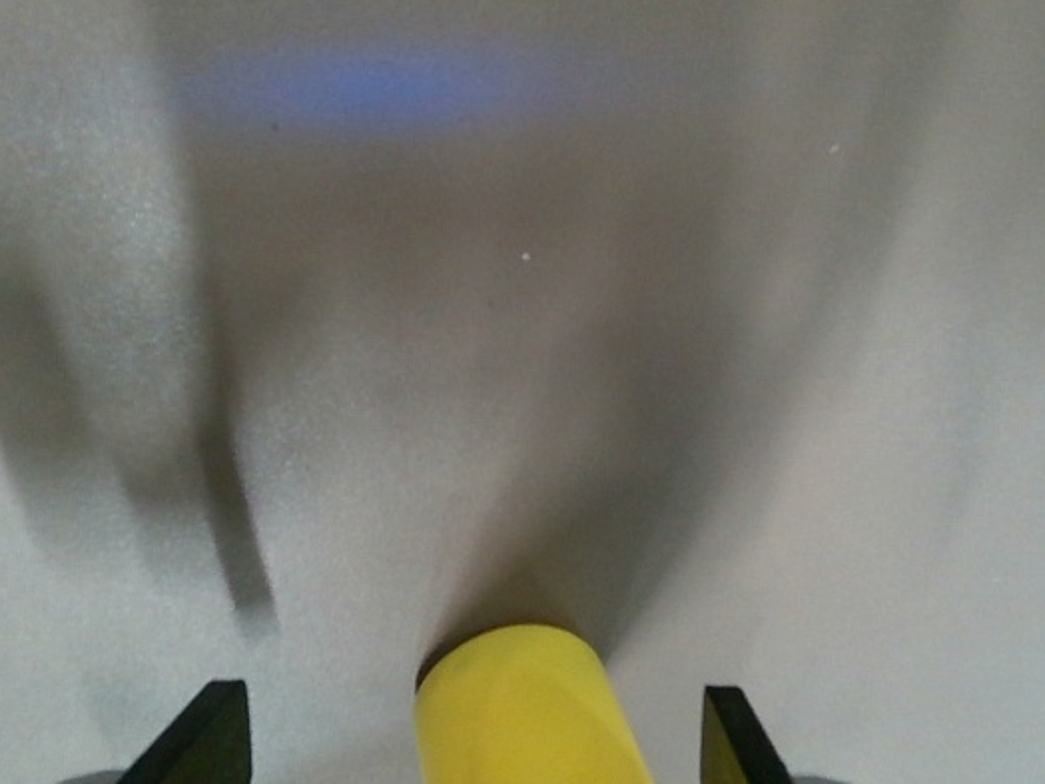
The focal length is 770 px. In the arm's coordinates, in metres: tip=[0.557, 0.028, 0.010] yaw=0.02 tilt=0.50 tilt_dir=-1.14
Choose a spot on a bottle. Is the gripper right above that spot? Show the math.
Bottle: pixel (537, 761)
Spot straight below the gripper: (480, 685)
Offset right in the picture ~ 0.007 m
Offset up in the picture ~ 0.009 m, ignoring height (the point only appears below the landing spot because of the viewpoint)
Picture right, in the arm's axes = (cos(yaw), sin(yaw)) = (cos(0.02), sin(0.02)) = (1.000, 0.020)
Picture up, in the arm's axes = (-sin(yaw), cos(yaw)) = (-0.020, 1.000)
Move = offset right * picture right + offset up * picture up = 0.007 * (1.000, 0.020) + 0.009 * (-0.020, 1.000) = (0.007, 0.009) m
New position = tip + move = (0.557, 0.028) + (0.007, 0.009) = (0.564, 0.037) m
Length of the move = sqrt(0.007**2 + 0.009**2) = 0.011 m
Lined up (within 0.02 m)? 0.011 < 0.02, so yes
